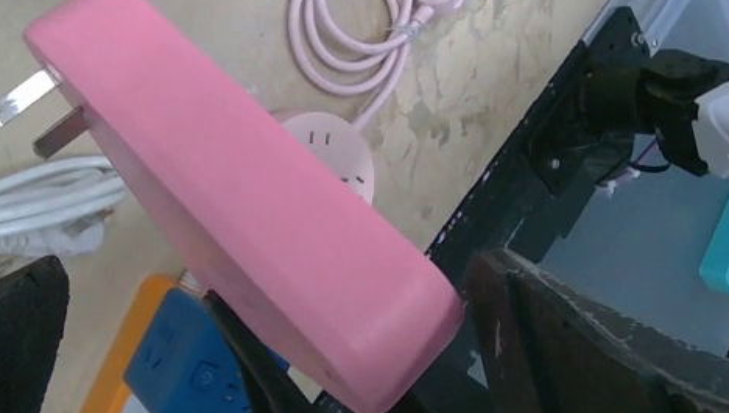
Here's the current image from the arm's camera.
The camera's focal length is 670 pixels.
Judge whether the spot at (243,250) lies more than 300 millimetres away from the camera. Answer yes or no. no
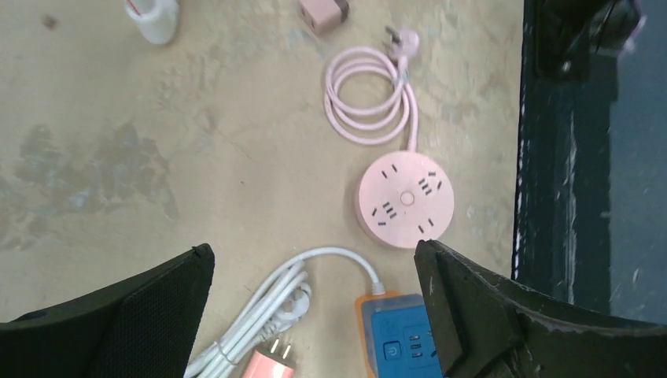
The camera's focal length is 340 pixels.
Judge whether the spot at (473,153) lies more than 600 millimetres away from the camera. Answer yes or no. no
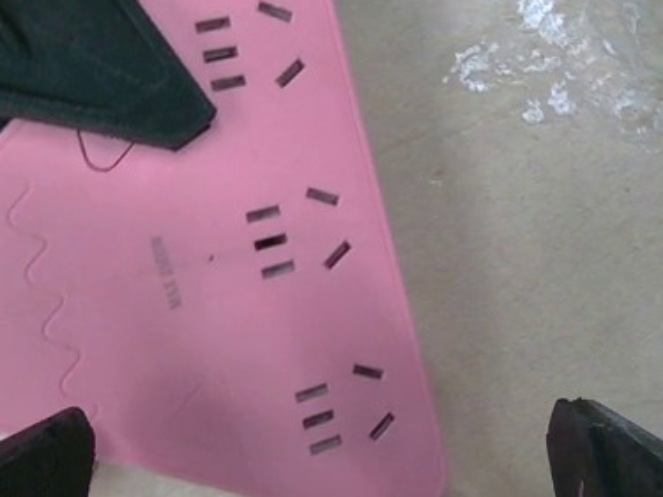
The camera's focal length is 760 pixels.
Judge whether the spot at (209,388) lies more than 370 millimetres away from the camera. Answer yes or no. no
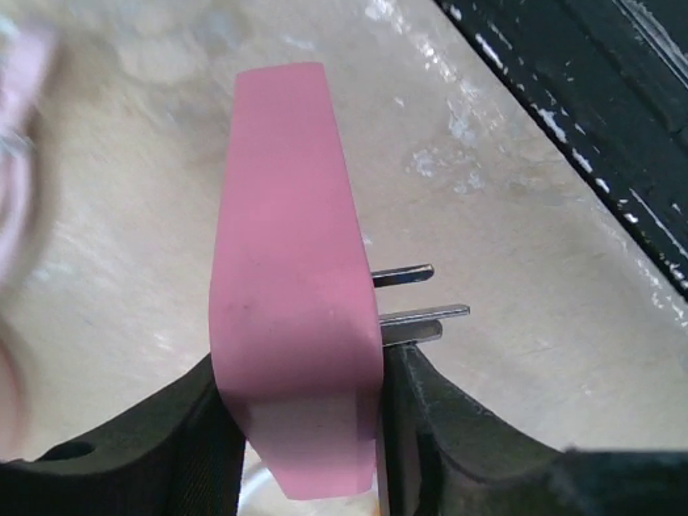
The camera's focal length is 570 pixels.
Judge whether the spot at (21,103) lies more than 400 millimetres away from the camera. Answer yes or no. no
